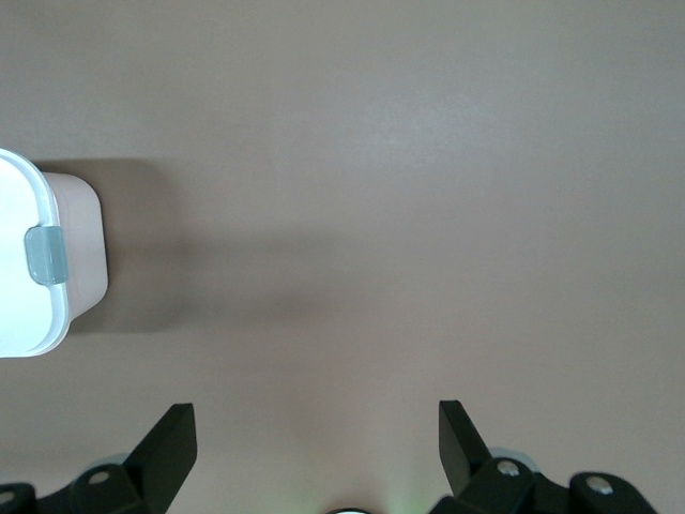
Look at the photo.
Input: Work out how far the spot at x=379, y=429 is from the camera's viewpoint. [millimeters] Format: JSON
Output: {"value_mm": 657}
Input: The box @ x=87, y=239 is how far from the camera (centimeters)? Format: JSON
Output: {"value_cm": 54.0}
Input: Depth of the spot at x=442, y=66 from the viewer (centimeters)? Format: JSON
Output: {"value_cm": 55.3}
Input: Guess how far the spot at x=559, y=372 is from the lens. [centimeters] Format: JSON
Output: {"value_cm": 63.2}
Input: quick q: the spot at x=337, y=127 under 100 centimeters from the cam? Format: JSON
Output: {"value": true}
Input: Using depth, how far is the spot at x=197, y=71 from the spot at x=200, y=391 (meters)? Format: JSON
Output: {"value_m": 0.473}
